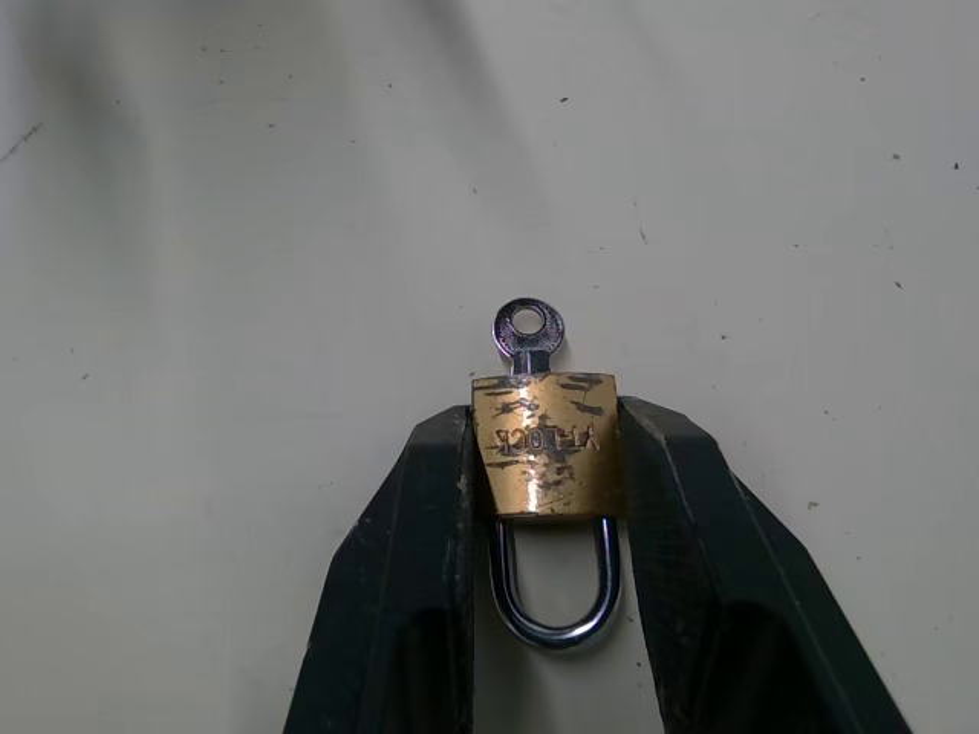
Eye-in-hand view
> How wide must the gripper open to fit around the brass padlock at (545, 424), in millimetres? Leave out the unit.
21
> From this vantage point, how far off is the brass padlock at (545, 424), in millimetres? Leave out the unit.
95
